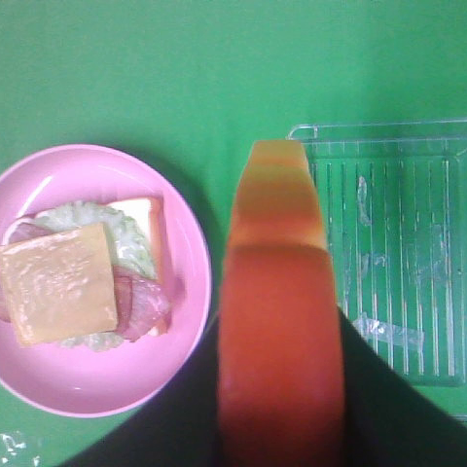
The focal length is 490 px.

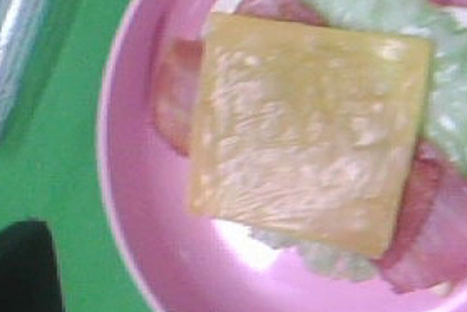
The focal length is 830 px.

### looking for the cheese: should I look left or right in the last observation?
right

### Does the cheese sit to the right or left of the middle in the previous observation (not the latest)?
left

